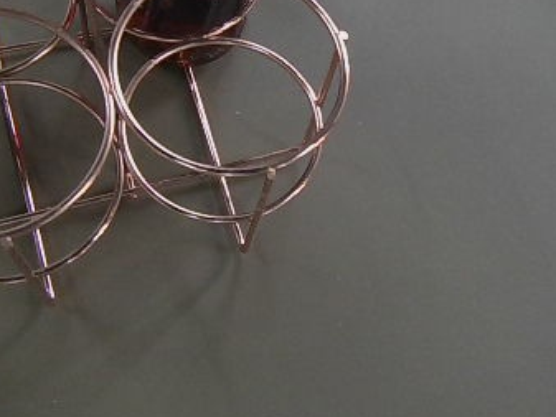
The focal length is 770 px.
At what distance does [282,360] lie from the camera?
366 mm

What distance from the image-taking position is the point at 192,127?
0.395 m

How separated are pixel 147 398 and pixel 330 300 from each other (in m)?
0.094

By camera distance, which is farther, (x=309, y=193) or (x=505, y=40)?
(x=505, y=40)

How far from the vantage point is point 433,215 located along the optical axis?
1.304 ft

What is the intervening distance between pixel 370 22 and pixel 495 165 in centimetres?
10.8

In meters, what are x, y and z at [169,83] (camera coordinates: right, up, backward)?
(-0.056, 0.065, -0.401)

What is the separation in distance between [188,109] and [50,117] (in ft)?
0.219

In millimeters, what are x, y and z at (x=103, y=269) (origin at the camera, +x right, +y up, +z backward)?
(-80, -28, -368)

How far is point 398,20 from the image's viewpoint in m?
0.431

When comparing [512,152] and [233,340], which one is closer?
[233,340]

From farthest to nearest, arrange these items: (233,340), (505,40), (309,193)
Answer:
(505,40), (309,193), (233,340)

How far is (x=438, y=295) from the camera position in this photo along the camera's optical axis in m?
0.384

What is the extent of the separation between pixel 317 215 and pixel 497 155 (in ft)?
0.355

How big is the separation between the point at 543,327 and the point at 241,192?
0.552 ft

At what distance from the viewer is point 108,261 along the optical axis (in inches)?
14.56

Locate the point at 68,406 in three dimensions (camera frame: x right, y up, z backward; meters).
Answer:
(-0.089, -0.085, -0.349)

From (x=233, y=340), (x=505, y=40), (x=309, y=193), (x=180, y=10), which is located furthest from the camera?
(x=505, y=40)

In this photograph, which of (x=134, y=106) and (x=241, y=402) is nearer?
(x=241, y=402)

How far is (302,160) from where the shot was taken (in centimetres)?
39.8

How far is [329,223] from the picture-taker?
1.276 feet

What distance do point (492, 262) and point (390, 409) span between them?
0.093 metres

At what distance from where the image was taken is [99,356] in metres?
0.356
